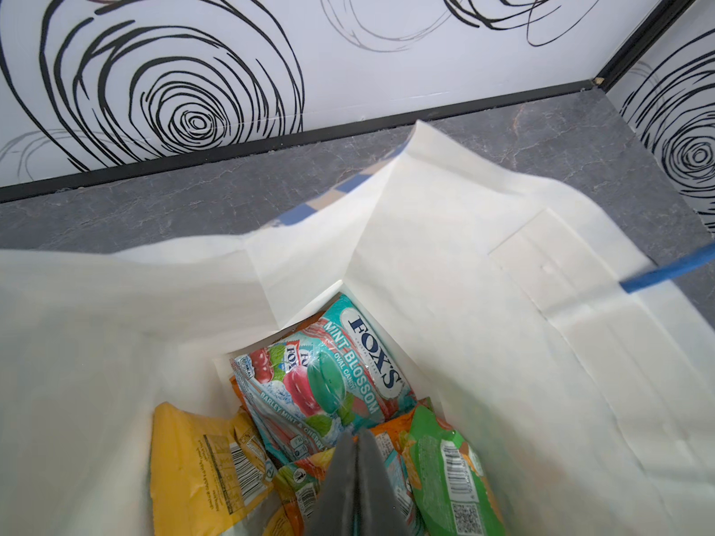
Relative to the gripper, how far over to the left or right is the yellow packet located at (213, 470), in millimetres? Answer in JSON. Count right as positive.
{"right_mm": -87}

Looking at the image, does the green packet located at (454, 499) sit to the right of the end effector? Answer in JSON.
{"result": true}

Advance the TCP 42 mm along its approach direction: would it remain short of the green packet located at (454, 499)? Answer in JSON.
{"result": true}

how much up/down does the arm need to go, in the gripper frame, to face the yellow packet located at (213, 470) straight on
Use millimetres. Answer in JSON. Use signs: + is up.
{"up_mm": -94}

Vertically, in the tool's frame, how far is it from the tool tip's line to the green packet located at (454, 499), in millimetres? Answer in JSON. Count up as positive.
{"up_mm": -146}

Robot, how far forward along the gripper's pointing direction is the yellow packet located at (213, 470) from your fingertips, in millimetres? Answer in JSON.
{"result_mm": 52}

